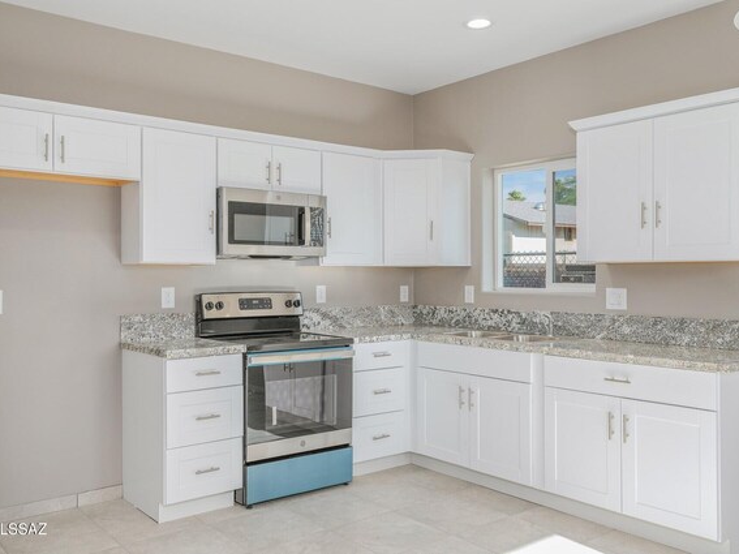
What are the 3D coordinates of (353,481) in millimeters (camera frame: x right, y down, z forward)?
(-93, 1203, 3919)

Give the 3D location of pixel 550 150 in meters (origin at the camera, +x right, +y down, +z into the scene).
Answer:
(1.11, -0.77, 4.10)

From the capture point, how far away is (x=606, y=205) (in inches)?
136

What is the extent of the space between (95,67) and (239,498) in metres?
2.42

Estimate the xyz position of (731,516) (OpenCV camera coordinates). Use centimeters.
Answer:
(152, 101, 284)

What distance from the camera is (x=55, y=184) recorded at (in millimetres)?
3411

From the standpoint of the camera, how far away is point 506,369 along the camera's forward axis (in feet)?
11.9

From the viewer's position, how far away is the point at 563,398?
11.0ft

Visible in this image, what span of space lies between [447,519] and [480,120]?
102 inches

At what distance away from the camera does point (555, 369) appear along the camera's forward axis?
339cm

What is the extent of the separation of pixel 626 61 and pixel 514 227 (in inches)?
49.1

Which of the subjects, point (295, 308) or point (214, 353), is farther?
point (295, 308)

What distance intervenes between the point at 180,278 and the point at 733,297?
291cm

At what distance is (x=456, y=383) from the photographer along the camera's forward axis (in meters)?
3.90

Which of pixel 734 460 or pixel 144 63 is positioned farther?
pixel 144 63

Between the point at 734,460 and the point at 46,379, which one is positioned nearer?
the point at 734,460

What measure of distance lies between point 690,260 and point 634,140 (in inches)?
25.9

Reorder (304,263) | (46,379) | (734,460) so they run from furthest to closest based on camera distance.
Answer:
(304,263), (46,379), (734,460)

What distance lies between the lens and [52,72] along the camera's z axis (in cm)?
339

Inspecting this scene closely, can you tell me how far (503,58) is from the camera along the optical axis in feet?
13.8

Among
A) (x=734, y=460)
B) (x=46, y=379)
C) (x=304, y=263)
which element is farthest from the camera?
(x=304, y=263)

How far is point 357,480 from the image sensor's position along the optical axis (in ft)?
12.9

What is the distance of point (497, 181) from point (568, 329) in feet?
3.78
